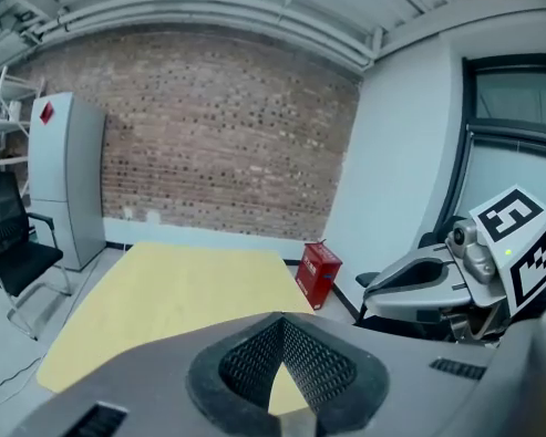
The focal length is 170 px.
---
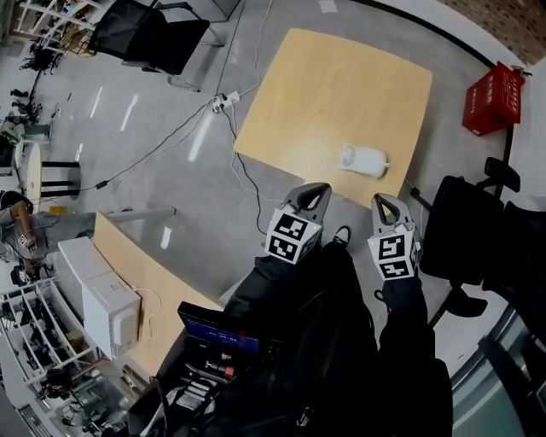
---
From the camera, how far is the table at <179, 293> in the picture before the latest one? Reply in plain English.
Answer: That's 0.38 m.
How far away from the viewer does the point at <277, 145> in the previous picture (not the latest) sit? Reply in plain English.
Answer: It's about 1.64 m away.
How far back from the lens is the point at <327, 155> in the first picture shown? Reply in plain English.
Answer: Estimated at 1.78 m.
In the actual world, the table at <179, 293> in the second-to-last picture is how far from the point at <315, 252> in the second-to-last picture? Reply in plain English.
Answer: The distance is about 1.13 m.
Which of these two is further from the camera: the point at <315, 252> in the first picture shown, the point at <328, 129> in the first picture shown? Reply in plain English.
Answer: The point at <328, 129> in the first picture shown is deeper.
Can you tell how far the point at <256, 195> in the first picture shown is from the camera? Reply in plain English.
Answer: Approximately 1.75 m.
